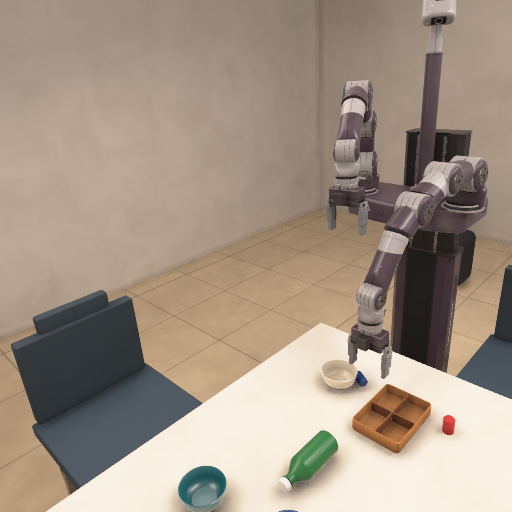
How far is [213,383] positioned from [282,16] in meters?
3.52

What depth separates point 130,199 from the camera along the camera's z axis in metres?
3.53

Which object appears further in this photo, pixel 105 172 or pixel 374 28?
pixel 374 28

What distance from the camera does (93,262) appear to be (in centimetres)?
342.2

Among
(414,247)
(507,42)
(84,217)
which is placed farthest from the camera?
(507,42)

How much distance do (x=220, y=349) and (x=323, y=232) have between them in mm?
2208

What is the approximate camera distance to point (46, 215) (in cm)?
308.7

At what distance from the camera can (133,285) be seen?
3.72 m

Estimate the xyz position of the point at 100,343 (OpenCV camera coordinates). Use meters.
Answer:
(-0.589, 0.332, 1.679)

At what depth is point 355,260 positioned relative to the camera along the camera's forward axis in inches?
153.53

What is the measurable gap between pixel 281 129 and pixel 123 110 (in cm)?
180.4

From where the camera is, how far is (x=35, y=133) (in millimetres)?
2916

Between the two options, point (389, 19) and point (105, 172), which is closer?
point (105, 172)

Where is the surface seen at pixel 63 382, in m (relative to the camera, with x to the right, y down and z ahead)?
(-0.698, 0.458, 1.606)

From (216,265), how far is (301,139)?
1823 millimetres

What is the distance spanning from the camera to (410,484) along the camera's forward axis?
973mm

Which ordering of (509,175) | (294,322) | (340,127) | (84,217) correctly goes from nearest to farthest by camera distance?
(340,127) → (294,322) → (84,217) → (509,175)

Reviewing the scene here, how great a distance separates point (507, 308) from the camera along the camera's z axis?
1.81 m

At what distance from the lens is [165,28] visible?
3.41 m

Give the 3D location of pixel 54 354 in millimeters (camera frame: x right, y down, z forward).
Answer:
(-708, 346, 1556)

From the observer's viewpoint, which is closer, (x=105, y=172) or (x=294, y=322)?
(x=294, y=322)

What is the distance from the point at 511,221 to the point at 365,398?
3.41 meters

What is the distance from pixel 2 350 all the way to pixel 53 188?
3.731 feet
